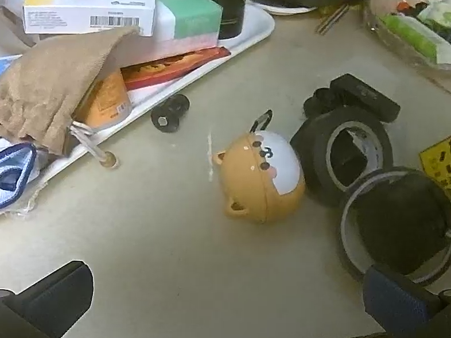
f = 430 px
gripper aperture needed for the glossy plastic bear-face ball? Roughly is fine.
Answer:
57 millimetres
